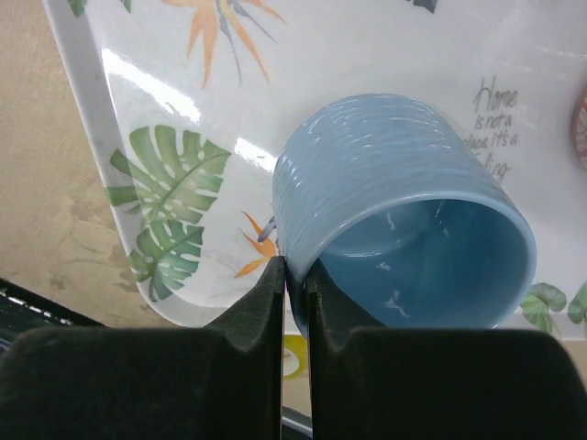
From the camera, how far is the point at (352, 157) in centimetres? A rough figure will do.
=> 14 cm
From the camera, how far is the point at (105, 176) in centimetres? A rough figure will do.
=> 22 cm
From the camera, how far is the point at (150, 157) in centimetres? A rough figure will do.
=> 23 cm
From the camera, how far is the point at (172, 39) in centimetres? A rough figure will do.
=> 19 cm
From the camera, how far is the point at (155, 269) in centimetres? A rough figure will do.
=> 27 cm
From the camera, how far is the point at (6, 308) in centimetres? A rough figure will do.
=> 31 cm
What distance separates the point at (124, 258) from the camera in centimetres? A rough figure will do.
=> 28 cm
